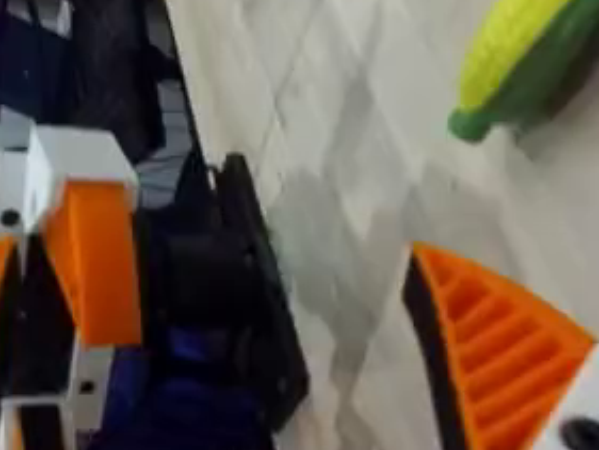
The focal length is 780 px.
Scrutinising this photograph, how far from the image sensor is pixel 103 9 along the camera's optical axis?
1.140 metres

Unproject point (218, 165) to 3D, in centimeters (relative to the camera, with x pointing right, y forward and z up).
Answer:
(-6.7, 63.7, 4.9)

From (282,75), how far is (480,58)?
25.8 centimetres

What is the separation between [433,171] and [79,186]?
0.173m

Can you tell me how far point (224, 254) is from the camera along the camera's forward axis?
1.715 feet

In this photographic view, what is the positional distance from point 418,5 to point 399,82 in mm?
37

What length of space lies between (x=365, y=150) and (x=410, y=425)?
14.5 cm

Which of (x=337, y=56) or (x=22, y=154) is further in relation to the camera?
(x=337, y=56)

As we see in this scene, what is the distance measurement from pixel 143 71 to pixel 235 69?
0.361 metres

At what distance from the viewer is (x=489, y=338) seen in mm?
139

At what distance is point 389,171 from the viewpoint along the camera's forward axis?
40.2cm

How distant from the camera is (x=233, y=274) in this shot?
518mm

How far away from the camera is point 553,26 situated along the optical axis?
27.6cm

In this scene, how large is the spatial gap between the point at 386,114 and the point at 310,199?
3.64 inches

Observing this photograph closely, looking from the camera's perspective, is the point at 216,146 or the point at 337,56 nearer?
the point at 337,56

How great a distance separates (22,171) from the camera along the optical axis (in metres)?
0.309

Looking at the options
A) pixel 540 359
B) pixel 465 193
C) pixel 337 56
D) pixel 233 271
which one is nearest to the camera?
pixel 540 359

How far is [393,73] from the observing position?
40.6 centimetres

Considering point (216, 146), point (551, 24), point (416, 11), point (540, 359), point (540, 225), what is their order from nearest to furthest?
point (540, 359), point (551, 24), point (540, 225), point (416, 11), point (216, 146)

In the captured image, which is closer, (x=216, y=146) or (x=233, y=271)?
(x=233, y=271)

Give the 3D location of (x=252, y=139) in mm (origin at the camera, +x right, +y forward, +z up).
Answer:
(-36, 576, 63)

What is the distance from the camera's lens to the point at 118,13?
103.5 centimetres

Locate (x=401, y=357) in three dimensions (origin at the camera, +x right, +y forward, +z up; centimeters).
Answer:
(4.8, 38.4, -6.4)
